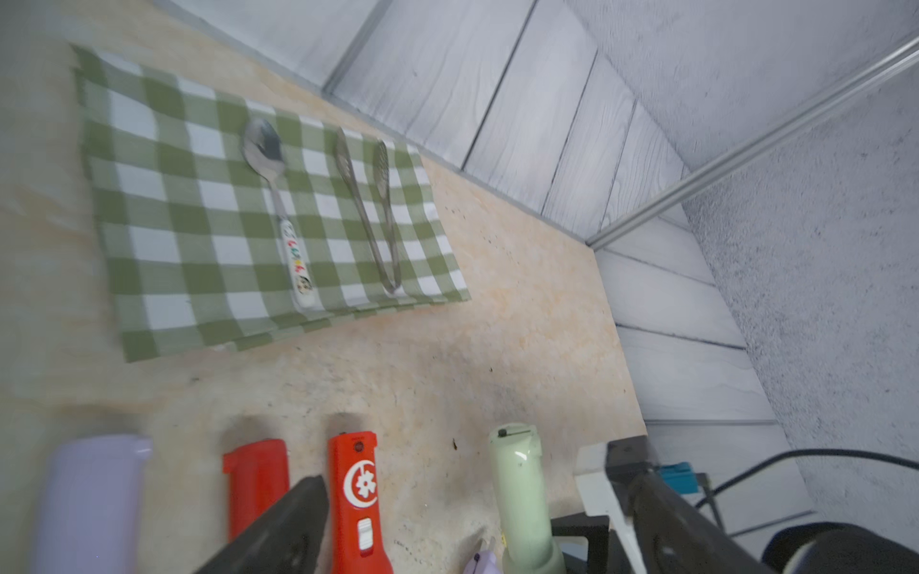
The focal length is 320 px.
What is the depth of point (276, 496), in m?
0.21
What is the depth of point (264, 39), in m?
0.35
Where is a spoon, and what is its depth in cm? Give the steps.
Pixel: (263, 156)
Endpoints: (254, 119), (302, 308)
Size in the image = √((302 − 254)² + (308 − 119)²) = 195 px
Actual size ≈ 17.7 cm
Distance from the camera = focal length × actual size / size in the image = 320 × 17.7 / 195 = 29.0 cm
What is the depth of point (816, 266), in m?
0.55
